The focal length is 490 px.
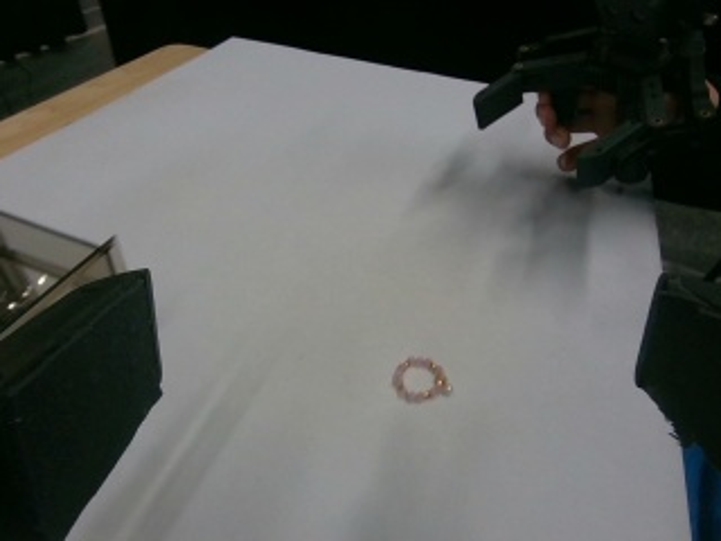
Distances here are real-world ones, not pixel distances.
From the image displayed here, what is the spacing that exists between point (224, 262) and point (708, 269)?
4.327ft

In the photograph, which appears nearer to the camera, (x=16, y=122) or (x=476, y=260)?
(x=476, y=260)

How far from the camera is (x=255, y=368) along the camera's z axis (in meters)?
0.256

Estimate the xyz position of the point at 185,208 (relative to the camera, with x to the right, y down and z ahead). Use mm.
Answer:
(-127, -45, 354)

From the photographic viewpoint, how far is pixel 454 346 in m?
0.276

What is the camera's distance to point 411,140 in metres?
0.444

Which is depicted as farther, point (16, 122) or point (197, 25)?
point (197, 25)

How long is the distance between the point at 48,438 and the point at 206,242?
27.8 cm

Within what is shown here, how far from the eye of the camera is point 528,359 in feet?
0.892

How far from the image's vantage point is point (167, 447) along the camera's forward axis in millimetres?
220

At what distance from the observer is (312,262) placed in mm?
318

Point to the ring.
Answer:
(420,379)

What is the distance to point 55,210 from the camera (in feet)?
1.126

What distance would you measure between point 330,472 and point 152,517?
0.248 ft

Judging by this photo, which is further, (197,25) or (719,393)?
(197,25)

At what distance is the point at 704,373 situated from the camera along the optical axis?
0.246 ft

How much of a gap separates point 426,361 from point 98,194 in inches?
10.69

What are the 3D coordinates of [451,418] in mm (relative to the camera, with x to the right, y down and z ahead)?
(45, 73, 242)
